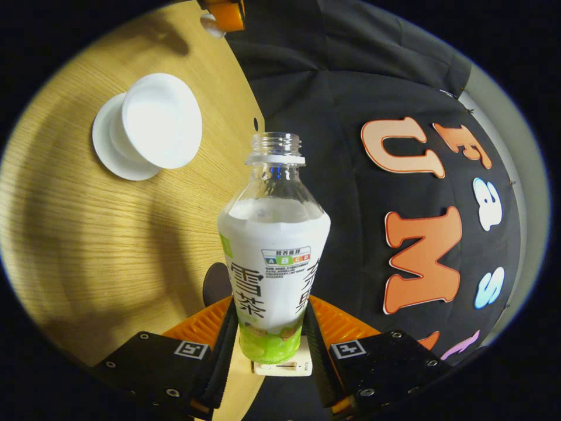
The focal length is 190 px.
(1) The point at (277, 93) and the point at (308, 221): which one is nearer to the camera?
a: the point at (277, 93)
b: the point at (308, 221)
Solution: b
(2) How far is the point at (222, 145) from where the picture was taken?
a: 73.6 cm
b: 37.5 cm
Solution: b
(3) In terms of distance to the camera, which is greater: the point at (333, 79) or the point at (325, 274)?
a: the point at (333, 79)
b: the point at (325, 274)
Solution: a
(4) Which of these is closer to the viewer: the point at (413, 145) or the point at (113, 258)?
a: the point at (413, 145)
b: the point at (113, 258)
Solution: b
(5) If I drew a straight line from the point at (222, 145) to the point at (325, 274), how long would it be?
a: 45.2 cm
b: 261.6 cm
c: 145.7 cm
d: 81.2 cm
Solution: a
